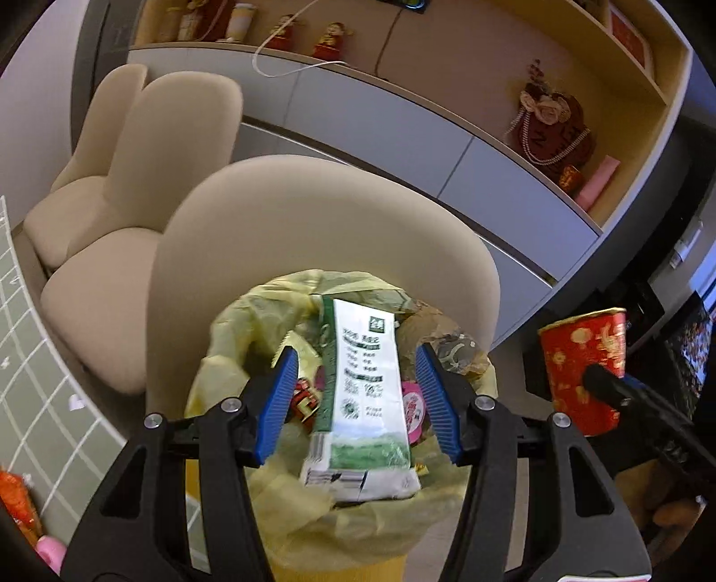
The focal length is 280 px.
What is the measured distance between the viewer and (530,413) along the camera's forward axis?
1.25m

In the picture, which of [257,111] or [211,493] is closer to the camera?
[211,493]

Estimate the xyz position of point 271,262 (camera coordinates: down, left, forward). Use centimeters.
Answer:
(-1.9, 7.0, 22.5)

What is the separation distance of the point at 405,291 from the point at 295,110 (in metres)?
0.54

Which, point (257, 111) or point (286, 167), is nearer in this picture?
point (286, 167)

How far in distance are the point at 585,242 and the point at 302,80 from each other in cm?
79.3

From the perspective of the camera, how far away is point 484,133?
464mm

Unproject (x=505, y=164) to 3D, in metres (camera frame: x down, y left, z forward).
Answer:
(-0.261, -0.324, 0.489)

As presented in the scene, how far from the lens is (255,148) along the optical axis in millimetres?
629

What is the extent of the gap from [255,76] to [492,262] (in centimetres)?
67.5

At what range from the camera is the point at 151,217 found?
61.6cm

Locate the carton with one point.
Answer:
(362, 402)

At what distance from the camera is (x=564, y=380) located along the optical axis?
5.20 inches

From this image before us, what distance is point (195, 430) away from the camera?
0.217ft

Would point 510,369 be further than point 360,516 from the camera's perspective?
Yes

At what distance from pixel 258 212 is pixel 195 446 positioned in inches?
7.23

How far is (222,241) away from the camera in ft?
0.67

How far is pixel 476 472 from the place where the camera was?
2.04 inches
